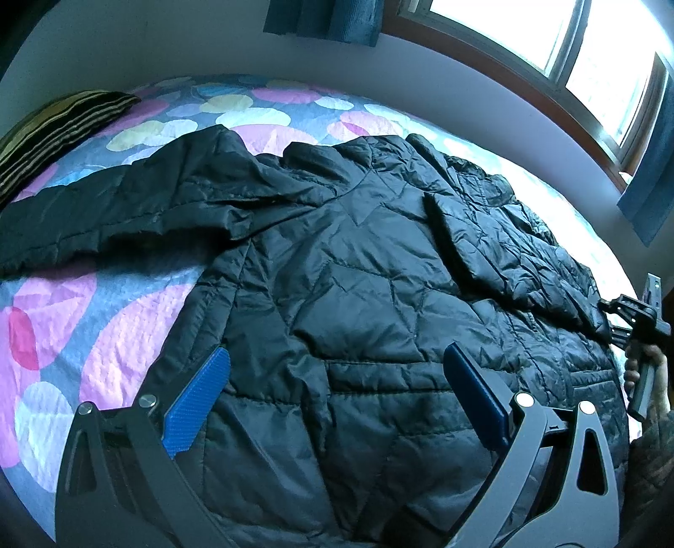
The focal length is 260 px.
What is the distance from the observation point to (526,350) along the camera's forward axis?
0.173 m

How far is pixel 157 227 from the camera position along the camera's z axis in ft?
0.480

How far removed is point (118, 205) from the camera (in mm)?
157

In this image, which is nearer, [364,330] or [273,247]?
[364,330]

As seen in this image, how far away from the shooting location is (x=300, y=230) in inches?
7.25

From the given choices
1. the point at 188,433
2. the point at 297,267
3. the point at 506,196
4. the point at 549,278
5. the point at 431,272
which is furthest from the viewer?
the point at 506,196

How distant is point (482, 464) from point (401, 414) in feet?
0.175

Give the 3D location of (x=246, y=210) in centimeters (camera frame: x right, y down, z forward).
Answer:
(-6.7, -4.7, 17.9)

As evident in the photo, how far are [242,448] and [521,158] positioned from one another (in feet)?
3.044

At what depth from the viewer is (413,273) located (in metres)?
0.188

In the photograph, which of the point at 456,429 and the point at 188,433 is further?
the point at 456,429

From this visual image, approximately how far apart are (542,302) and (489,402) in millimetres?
229

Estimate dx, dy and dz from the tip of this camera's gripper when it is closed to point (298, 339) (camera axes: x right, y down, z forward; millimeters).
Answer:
(-20, -1, -1)

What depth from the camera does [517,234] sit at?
11.15 inches

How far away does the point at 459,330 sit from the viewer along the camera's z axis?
0.161 m

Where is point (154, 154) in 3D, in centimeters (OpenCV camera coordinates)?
(-19.0, -12.5, 20.0)

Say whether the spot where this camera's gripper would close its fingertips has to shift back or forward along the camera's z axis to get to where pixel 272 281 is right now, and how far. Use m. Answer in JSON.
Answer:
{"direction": "forward", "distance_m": 0.028}

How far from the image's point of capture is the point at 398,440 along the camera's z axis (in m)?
0.096

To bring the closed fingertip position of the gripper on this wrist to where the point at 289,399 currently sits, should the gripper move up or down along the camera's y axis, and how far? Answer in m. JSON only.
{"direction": "down", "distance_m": 0.023}

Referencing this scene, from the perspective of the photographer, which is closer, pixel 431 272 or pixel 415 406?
pixel 415 406

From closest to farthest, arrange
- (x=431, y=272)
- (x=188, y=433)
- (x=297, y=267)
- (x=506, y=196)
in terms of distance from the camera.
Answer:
(x=188, y=433), (x=297, y=267), (x=431, y=272), (x=506, y=196)

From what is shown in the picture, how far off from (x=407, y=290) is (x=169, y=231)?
170 millimetres

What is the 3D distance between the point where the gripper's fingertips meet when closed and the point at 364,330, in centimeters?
1.7

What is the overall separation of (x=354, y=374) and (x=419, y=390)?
0.108 feet

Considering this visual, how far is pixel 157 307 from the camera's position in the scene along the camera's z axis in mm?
142

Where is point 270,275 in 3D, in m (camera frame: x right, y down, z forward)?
(-0.043, 0.001, 0.162)

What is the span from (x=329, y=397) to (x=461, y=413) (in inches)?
2.60
